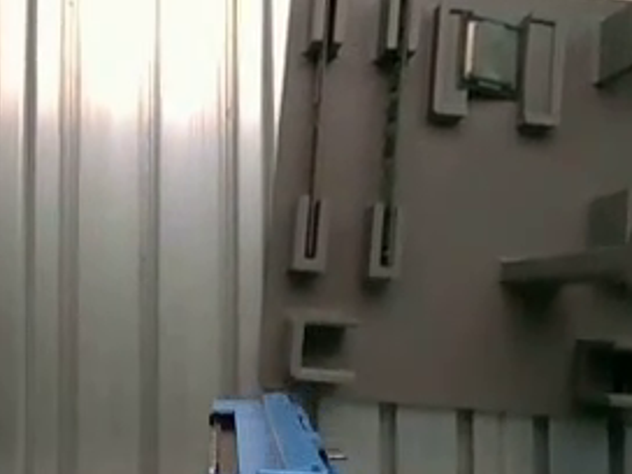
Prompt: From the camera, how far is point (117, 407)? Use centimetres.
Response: 44.4 centimetres

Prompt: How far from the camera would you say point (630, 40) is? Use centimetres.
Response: 46.3 centimetres

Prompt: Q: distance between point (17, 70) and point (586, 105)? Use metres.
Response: 0.292 metres

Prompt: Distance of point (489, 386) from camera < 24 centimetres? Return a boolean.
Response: false

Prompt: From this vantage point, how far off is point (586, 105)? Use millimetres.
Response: 491 millimetres

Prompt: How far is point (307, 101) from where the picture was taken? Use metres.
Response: 0.466 metres

